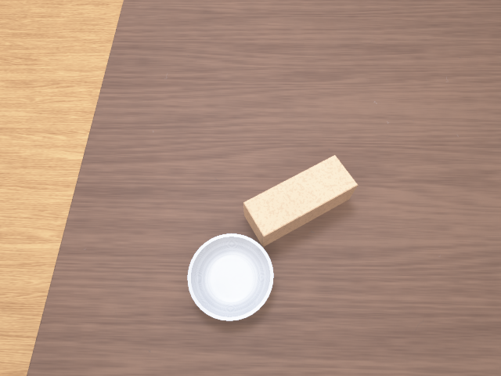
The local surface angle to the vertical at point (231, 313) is 38°.
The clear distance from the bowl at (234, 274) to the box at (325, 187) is 0.4 centimetres.
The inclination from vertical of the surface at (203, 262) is 44°.
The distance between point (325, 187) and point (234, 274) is 12.3 centimetres.
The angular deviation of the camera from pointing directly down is 25°.
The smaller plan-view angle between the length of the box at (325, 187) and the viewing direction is 62°.
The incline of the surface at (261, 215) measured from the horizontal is 0°.
